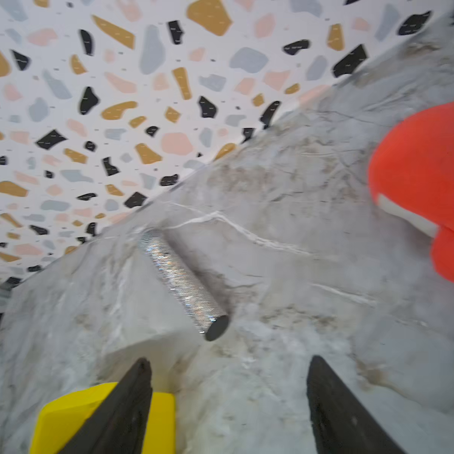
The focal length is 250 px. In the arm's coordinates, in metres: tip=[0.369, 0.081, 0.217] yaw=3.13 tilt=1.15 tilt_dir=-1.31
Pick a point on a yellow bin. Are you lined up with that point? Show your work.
Yellow bin: pixel (64, 415)
Spot straight below the gripper: (340, 394)
Gap right in the picture: about -0.349 m
Gap up in the picture: about -0.013 m
Picture right, in the arm's axes = (cos(yaw), sin(yaw)) = (cos(3.13), sin(3.13)) = (-1.000, 0.012)
Picture up, in the arm's axes = (-sin(yaw), cos(yaw)) = (-0.012, -1.000)
Move = gap right * picture right + gap up * picture up = -0.349 * (-1.000, 0.012) + (-0.013) * (-0.012, -1.000) = (0.349, 0.009) m
Goal = tip + move = (0.369, 0.081) + (0.349, 0.009) = (0.718, 0.090) m
Distance to move = sqrt(0.349^2 + 0.009^2) = 0.349 m
Lined up (within 0.02 m)? 0.349 >= 0.02, so no
